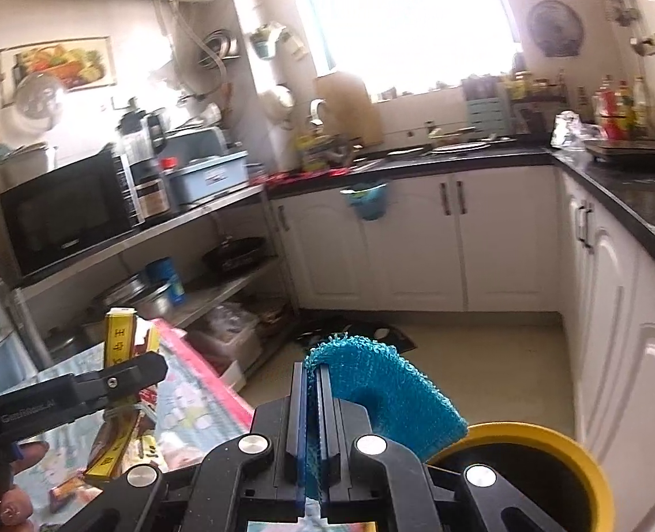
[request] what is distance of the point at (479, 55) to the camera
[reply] Approx. 147.9 centimeters.
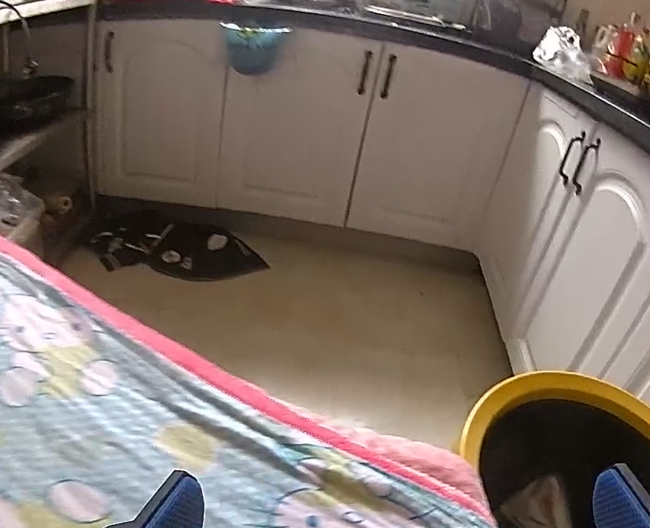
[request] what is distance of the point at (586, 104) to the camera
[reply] Approx. 81.1 centimeters.
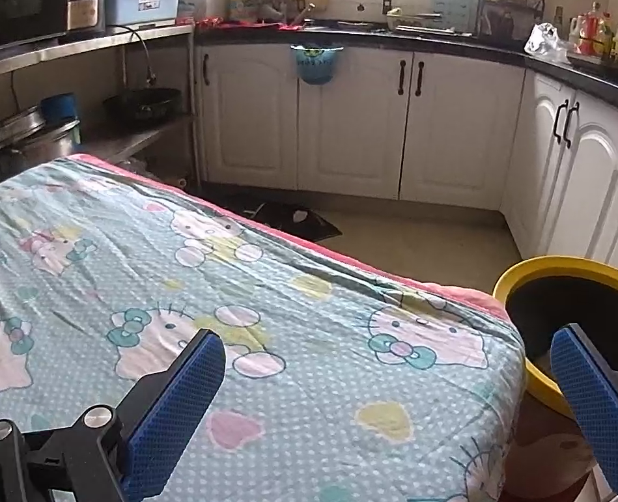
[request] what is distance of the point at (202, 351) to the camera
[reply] Approx. 10.4 centimeters.
